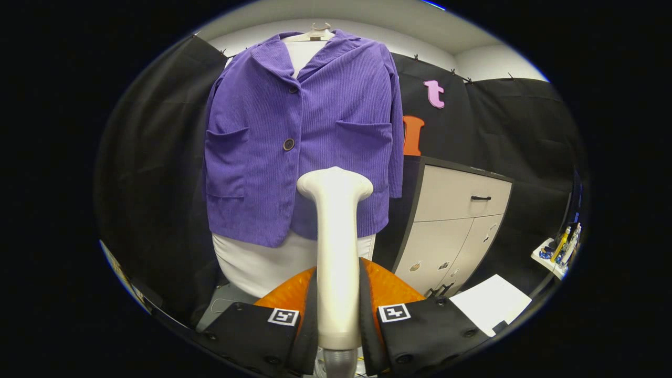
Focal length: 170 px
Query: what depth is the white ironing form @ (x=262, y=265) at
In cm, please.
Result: approx. 32.3 cm
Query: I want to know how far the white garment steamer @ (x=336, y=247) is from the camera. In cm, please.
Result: approx. 11.9 cm
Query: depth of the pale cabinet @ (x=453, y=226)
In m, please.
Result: approx. 0.431 m
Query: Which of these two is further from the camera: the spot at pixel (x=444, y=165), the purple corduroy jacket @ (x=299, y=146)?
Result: the spot at pixel (x=444, y=165)
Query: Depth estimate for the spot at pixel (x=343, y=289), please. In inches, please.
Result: approx. 3.6 in
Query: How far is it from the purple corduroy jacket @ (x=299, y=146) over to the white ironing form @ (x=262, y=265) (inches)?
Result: approx. 11.6 in
